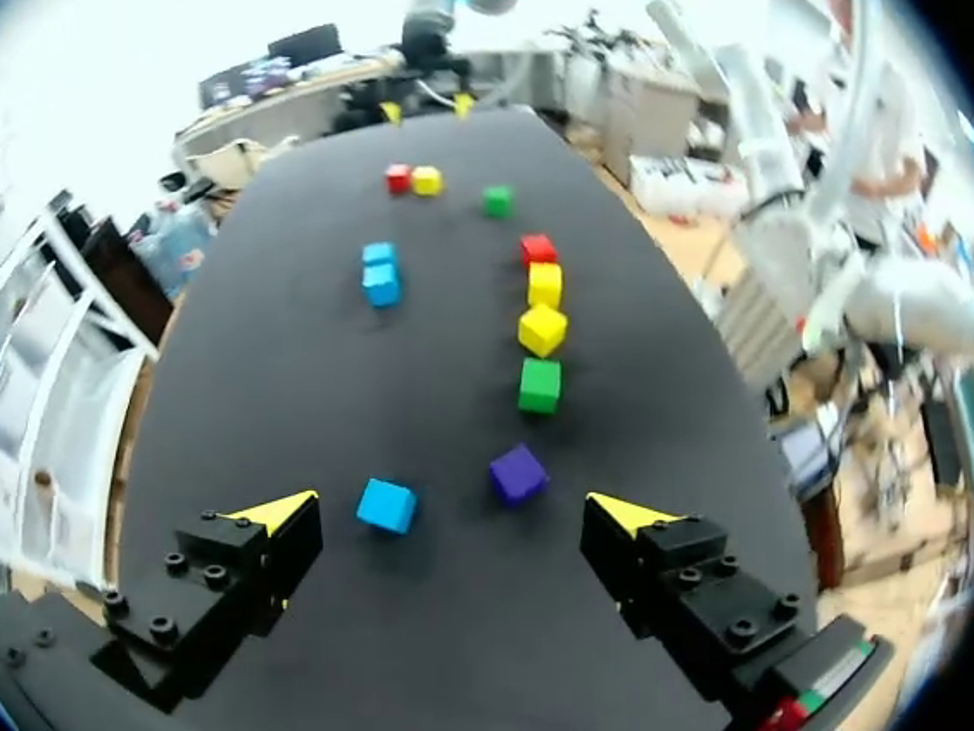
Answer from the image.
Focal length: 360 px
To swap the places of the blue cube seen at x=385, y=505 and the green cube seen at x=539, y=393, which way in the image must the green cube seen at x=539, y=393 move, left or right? Left.
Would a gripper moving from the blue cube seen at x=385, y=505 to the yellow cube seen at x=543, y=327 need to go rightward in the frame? Yes.
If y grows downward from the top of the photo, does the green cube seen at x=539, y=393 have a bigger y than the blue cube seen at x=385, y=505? No.
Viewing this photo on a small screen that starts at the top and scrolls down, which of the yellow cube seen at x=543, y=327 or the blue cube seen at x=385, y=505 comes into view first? The yellow cube.
